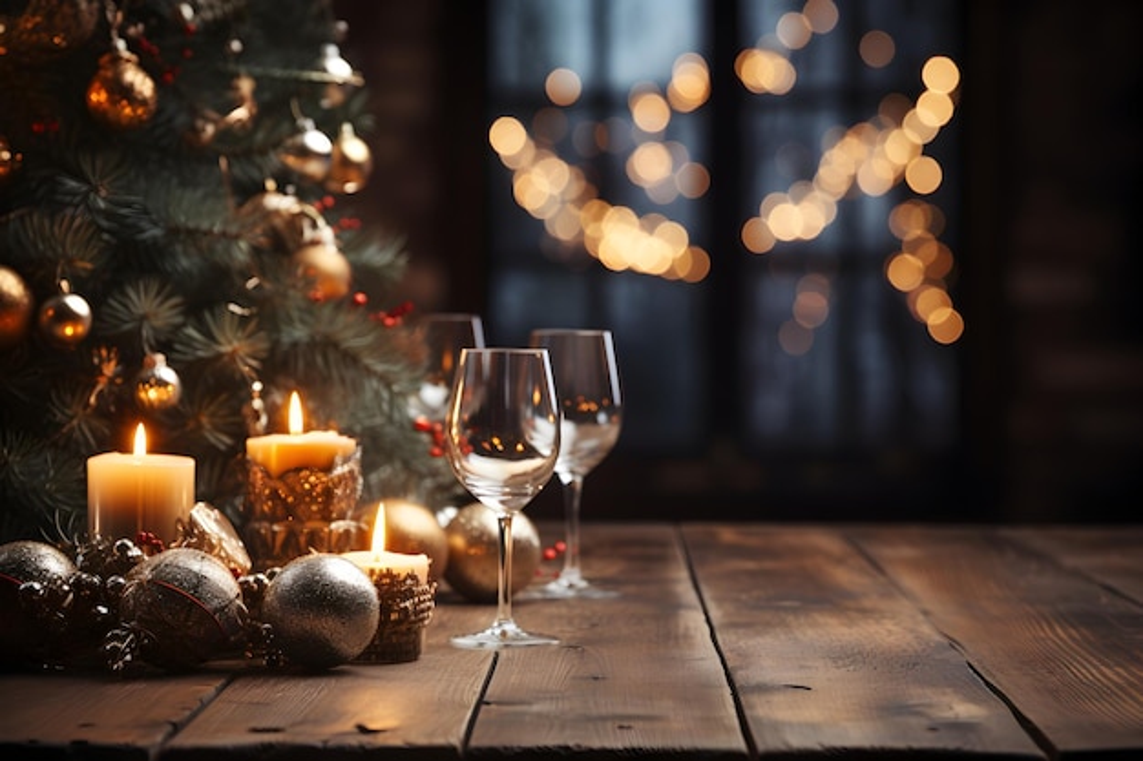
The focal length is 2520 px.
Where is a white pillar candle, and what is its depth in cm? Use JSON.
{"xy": [139, 491], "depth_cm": 176.9}
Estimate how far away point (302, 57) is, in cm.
228.5
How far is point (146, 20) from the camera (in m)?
2.119
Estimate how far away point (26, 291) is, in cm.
193.6
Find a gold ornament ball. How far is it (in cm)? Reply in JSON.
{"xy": [484, 553], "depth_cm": 191.5}
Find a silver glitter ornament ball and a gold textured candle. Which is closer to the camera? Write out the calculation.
Silver glitter ornament ball: at (183, 606), depth ≈ 160.1 cm
Gold textured candle: at (298, 446), depth ≈ 181.6 cm
Compare the depths: 160.1 < 181.6
Closer: silver glitter ornament ball
